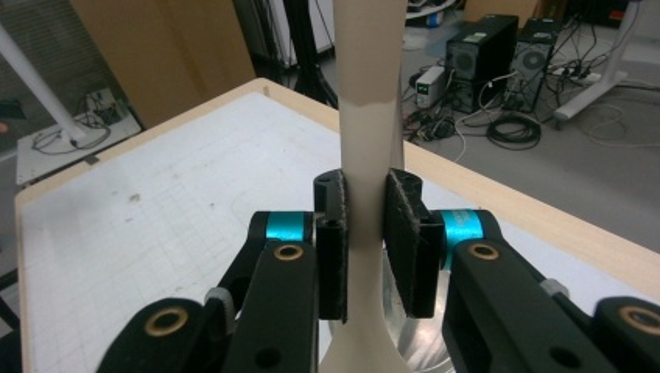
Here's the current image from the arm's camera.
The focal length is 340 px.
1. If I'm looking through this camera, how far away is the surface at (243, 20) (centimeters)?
I'd say 219.4 cm.
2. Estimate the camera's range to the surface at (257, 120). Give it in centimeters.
Somewhere near 69.9 cm.
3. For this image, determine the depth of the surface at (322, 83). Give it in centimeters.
Roughly 164.2 cm.
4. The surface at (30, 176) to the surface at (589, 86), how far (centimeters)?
Roughly 293.4 cm in a straight line.
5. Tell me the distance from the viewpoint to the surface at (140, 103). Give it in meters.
It's roughly 1.917 m from the lens.
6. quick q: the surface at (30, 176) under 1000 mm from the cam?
No.
